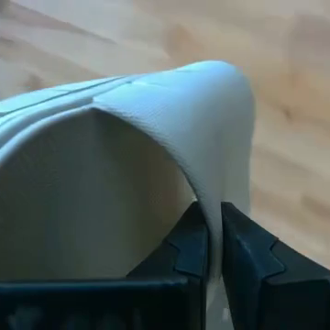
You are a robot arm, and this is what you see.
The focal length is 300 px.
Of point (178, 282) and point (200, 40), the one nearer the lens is point (178, 282).
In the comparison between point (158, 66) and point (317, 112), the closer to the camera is point (317, 112).
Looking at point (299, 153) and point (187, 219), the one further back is point (299, 153).
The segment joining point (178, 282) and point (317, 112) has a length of 30.0 centimeters.
